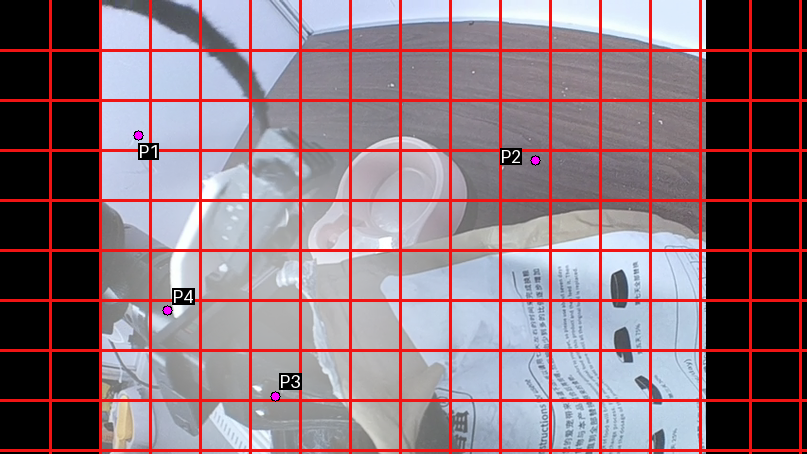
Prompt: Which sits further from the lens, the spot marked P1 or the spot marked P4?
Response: The spot marked P1

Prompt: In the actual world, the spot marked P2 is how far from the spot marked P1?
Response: 73.2 centimeters

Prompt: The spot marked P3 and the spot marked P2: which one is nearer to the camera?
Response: The spot marked P3

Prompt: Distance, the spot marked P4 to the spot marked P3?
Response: 6.7 centimeters

